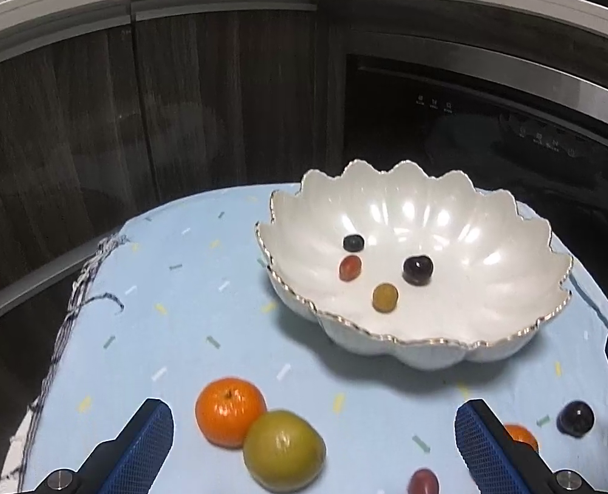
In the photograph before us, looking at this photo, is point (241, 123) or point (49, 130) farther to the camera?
point (241, 123)

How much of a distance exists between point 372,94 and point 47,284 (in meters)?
0.654

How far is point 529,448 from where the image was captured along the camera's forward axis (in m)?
0.070

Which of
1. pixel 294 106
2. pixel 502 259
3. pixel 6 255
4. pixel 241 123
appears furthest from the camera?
pixel 294 106

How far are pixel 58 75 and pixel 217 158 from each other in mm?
315

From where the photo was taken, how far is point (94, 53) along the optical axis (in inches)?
15.82

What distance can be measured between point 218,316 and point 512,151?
0.501 metres

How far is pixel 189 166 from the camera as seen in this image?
59.8 centimetres

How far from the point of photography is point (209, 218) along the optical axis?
1.504 ft

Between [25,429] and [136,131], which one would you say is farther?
[136,131]

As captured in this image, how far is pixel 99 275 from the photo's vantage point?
355 millimetres

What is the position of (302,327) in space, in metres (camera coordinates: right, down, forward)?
(-0.001, 0.067, 0.305)

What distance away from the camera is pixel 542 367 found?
25.6cm

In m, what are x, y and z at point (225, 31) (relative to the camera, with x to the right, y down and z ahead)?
(-0.126, -0.354, 0.525)

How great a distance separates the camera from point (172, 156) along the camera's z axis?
1.857 ft

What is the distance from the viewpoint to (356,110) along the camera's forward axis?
2.342 feet

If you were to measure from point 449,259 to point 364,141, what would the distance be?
0.427 metres

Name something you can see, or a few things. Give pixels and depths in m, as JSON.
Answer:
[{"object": "pale blue cloth", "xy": [209, 324], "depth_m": 0.308}, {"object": "desk before dark cabinets", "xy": [15, 160], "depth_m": 0.381}]
